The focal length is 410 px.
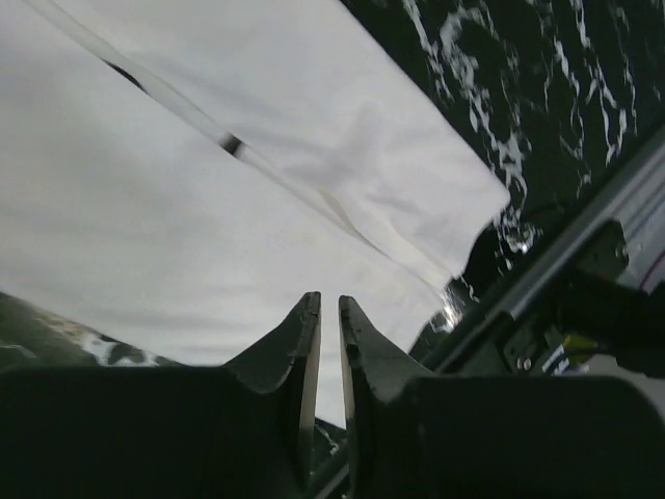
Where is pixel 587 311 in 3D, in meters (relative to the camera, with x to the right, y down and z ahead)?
(0.241, 0.055, 0.381)

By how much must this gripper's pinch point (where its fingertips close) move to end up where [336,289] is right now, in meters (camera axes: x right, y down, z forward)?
(0.003, 0.007, 0.144)

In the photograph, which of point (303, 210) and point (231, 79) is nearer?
point (231, 79)

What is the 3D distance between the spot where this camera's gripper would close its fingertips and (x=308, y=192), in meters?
0.133

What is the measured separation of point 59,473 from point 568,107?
43.8 centimetres

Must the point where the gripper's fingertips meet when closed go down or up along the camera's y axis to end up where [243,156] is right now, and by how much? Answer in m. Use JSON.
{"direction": "up", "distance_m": 0.078}

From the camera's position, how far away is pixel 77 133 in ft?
0.656

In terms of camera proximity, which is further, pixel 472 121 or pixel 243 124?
pixel 472 121

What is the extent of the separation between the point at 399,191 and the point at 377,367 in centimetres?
23.2

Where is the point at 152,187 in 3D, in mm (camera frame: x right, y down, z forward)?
(-100, -36, 221)

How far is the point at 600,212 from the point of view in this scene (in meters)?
0.424

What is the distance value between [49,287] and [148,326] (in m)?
0.054

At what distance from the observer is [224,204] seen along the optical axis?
244mm

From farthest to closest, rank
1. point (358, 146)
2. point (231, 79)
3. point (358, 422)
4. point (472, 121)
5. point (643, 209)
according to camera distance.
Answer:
1. point (643, 209)
2. point (472, 121)
3. point (358, 146)
4. point (231, 79)
5. point (358, 422)

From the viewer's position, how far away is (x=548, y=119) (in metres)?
0.358

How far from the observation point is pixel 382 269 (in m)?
0.309

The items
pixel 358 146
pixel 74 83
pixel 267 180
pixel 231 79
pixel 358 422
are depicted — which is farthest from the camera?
pixel 358 146

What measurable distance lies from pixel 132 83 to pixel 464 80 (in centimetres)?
23.2

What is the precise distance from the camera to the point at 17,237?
0.657ft

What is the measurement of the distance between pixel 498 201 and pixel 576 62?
0.147 m

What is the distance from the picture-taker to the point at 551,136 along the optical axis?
0.365m

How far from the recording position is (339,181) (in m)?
0.277

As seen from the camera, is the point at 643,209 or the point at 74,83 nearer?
the point at 74,83

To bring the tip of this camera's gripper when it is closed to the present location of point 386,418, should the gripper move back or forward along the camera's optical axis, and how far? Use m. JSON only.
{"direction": "back", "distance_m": 0.105}

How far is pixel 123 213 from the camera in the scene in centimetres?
21.8

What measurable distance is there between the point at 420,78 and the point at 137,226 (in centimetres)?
21.3

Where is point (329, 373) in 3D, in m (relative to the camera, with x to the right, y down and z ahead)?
(-0.003, 0.091, 0.305)
